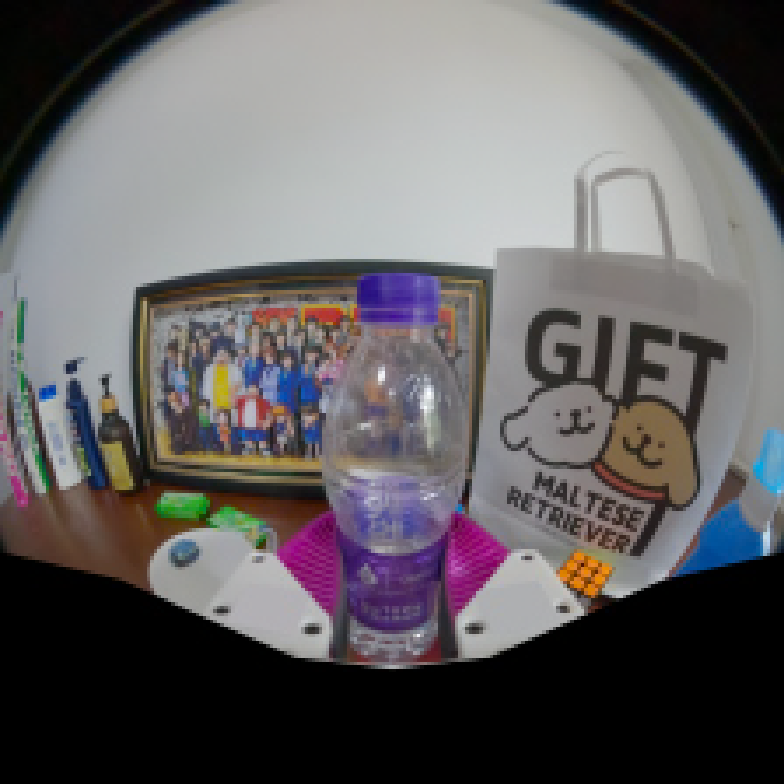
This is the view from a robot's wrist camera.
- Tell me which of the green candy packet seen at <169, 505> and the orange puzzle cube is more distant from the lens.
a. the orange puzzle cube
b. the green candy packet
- b. the green candy packet
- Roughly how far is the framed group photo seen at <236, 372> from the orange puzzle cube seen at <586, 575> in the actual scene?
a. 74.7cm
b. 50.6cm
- b. 50.6cm
